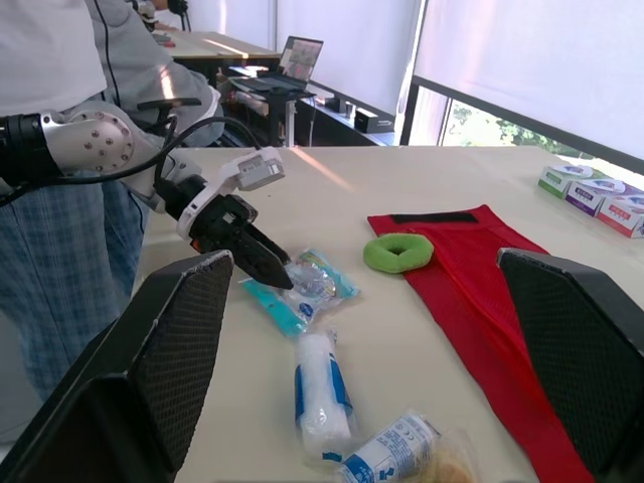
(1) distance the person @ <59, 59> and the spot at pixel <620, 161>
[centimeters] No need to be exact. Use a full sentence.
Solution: From the person @ <59, 59> to the spot at pixel <620, 161> it is 97 cm.
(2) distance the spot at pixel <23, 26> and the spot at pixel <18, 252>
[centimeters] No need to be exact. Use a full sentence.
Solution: From the spot at pixel <23, 26> to the spot at pixel <18, 252> it is 33 cm.
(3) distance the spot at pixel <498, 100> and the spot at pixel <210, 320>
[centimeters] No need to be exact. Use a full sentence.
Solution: From the spot at pixel <498, 100> to the spot at pixel <210, 320> it is 116 cm.
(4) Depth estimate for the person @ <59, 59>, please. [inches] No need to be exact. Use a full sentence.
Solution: The person @ <59, 59> lies at roughly 18 in from the camera.
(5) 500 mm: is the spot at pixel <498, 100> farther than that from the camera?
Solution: yes
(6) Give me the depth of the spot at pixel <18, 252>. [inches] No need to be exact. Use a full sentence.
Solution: Relative to the camera, the spot at pixel <18, 252> sits at a depth of 23 in.
